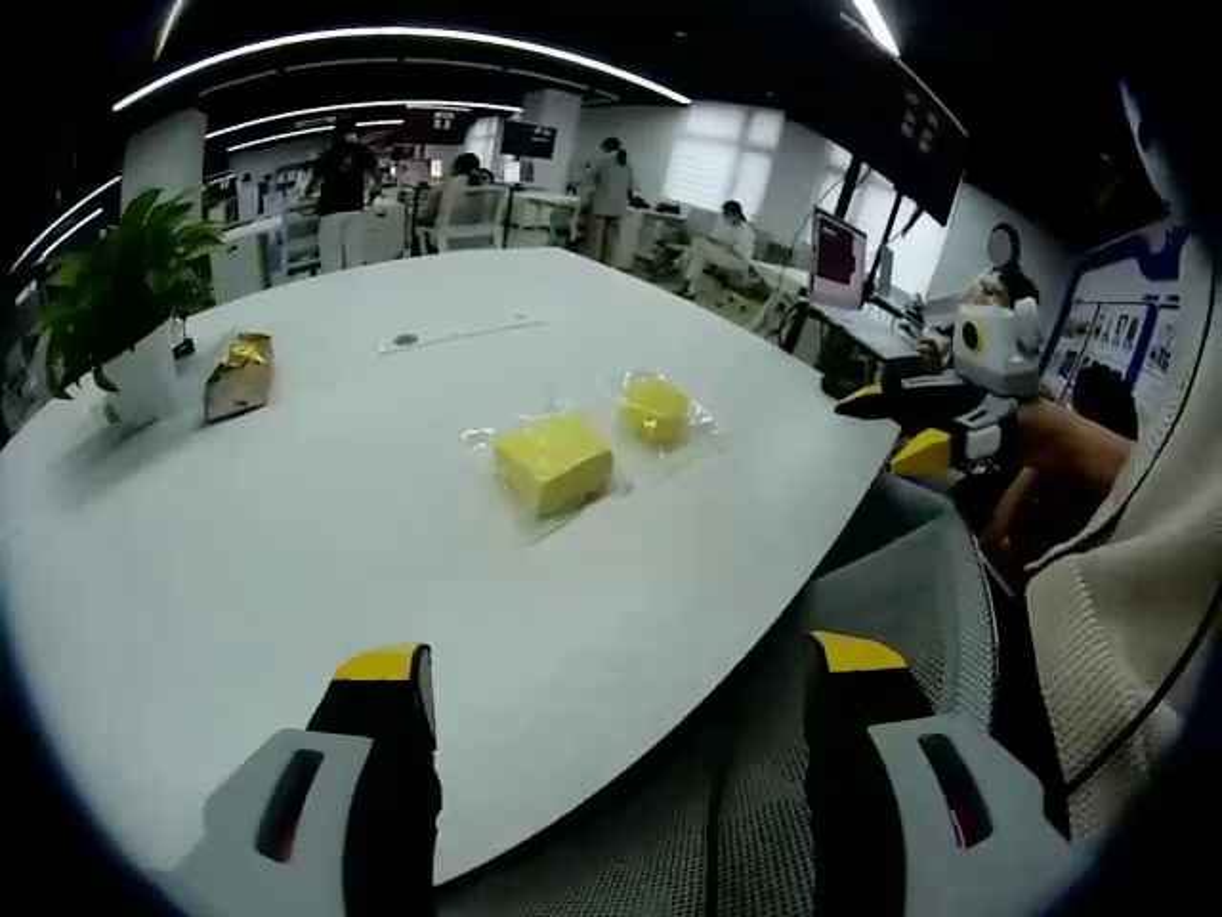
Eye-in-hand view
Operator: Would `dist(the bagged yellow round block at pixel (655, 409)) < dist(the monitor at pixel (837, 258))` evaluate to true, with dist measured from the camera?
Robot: yes
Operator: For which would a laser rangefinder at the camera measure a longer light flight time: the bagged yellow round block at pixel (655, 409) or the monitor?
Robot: the monitor
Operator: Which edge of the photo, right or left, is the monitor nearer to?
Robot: right
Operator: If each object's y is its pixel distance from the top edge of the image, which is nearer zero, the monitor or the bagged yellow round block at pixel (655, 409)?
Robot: the monitor
